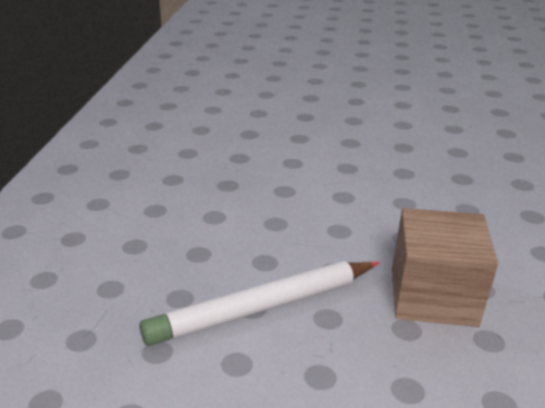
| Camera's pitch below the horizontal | 33 degrees |
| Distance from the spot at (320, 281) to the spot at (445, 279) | 5.9 cm |
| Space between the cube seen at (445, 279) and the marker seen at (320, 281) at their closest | 0.7 cm |
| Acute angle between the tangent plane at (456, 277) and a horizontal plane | 90 degrees |
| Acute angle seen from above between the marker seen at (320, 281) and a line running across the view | 26 degrees |
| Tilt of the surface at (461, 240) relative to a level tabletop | 0 degrees |
